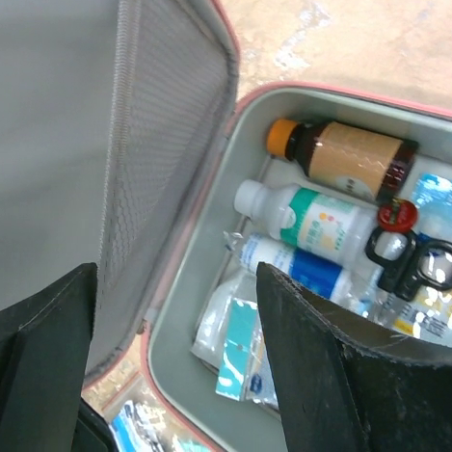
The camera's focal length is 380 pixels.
Guess the length of the white bottle located at x=326, y=226.
A: 0.141 m
B: 0.100 m
Answer: B
Find the real distance, not the image one, between the red cap located at x=397, y=216 and the white bottle located at x=326, y=226.
A: 0.025 m
B: 0.052 m
Answer: B
What's the minimum gripper opening that fits around the white bottle located at x=326, y=226?
A: 0.042 m
B: 0.063 m
Answer: A
